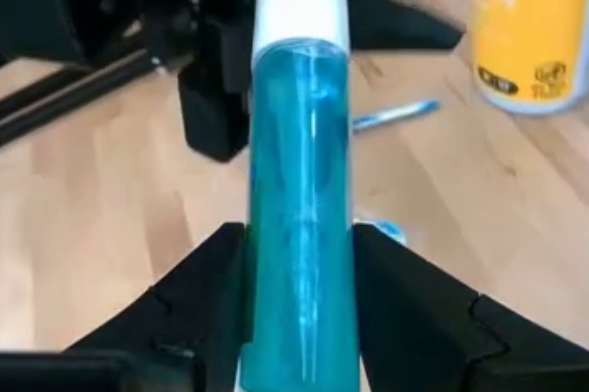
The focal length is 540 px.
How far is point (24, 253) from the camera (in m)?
0.622
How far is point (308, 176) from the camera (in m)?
0.100
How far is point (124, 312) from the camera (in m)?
0.068
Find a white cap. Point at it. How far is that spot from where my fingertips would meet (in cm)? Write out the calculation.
Where the fingertips would meet: at (294, 247), depth: about 11.0 cm
White cap: at (300, 10), depth: about 11.9 cm
Ahead = object depth - fingertip depth = 11.9 - 11.0 = 0.9 cm
Right of the fingertips: about 0.2 cm
Down from the fingertips: about -5.0 cm
Straight-line distance = sqrt(ahead^2 + right^2 + down^2) = sqrt(0.9^2 + 0.2^2 + (-5.0)^2) = 5.1 cm
